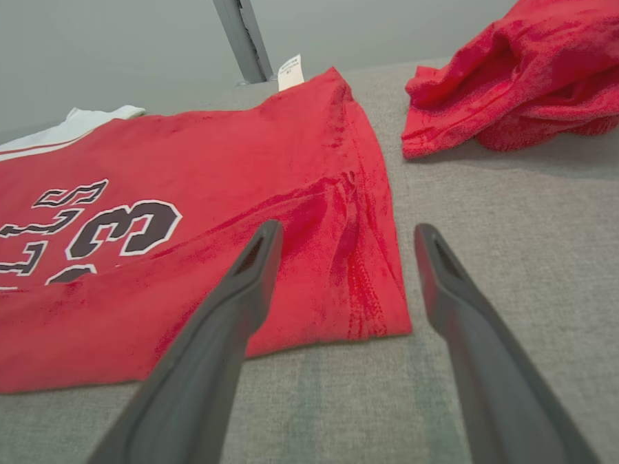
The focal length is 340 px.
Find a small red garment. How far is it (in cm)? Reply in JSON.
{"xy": [606, 34], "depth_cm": 15.1}
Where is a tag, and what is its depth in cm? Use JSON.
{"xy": [290, 77], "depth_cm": 29.7}
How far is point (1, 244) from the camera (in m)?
0.230
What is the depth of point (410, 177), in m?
0.217
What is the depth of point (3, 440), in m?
0.146
